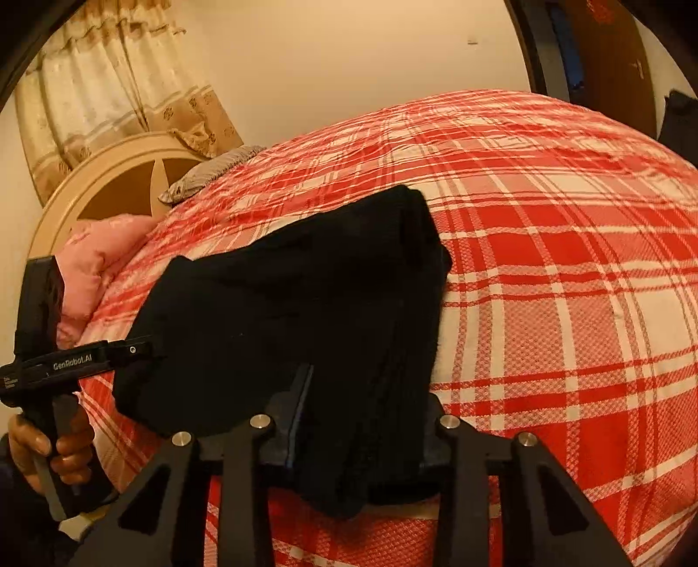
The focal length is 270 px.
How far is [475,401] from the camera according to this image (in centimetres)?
10.4

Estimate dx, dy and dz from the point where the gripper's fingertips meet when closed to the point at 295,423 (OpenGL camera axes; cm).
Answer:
(-1.9, -0.4, 4.9)

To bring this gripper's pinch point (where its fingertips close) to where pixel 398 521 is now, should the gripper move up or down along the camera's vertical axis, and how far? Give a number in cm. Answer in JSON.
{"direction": "down", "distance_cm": 5.6}

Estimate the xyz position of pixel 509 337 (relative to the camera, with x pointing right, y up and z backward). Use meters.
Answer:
(0.079, -0.018, -0.116)

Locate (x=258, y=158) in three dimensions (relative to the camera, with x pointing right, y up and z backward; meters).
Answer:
(-0.447, 0.676, -1.099)

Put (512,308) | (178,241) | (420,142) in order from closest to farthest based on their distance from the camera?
(512,308) → (420,142) → (178,241)

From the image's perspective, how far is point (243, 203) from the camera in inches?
18.94

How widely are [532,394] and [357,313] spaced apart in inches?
4.03

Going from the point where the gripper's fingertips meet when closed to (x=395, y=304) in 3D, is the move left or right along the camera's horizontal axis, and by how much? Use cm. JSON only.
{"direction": "right", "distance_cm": 2.3}

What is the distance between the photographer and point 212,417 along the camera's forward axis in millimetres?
138

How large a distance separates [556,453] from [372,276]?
138mm

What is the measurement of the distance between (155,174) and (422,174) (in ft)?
4.91

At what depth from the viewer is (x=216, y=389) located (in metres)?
0.15

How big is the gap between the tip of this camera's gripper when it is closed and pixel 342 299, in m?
0.05

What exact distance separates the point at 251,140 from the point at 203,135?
1.706 ft

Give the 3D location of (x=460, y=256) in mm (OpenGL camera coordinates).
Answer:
(70, 28, -163)

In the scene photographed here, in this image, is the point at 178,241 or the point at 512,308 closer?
the point at 512,308

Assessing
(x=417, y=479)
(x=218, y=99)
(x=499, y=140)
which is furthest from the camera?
(x=218, y=99)

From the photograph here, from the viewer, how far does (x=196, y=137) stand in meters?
1.27

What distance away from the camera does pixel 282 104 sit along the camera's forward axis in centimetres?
161.5

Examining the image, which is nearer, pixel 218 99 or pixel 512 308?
pixel 512 308

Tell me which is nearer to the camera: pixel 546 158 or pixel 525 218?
pixel 525 218

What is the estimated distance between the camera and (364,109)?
169.3cm

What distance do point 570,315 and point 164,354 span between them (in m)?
0.28

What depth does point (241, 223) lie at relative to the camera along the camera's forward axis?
388mm

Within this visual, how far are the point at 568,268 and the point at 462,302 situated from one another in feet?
0.25

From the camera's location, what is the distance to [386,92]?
1.60m
